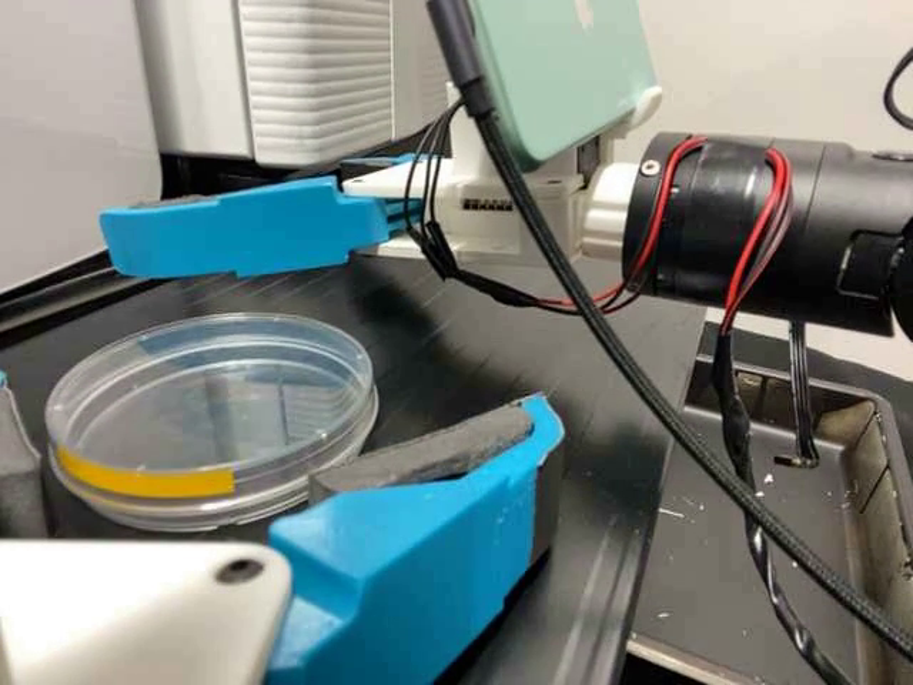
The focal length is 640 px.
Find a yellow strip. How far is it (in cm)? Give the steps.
Pixel: (207, 484)
Edges: (63, 466), (233, 490)
Apparent size = √((233 - 63)² + (490 - 466)²) = 172 px
Real size ≈ 4.5 cm
Distance = focal length · real size / apparent size = 640 · 4.5 / 172 = 16.7 cm
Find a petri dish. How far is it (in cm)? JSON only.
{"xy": [194, 424], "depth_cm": 19.0}
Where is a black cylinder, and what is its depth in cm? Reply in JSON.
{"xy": [835, 260], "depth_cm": 18.0}
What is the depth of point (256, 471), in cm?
16.6
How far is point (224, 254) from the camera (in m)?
0.25
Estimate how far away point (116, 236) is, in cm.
25.3
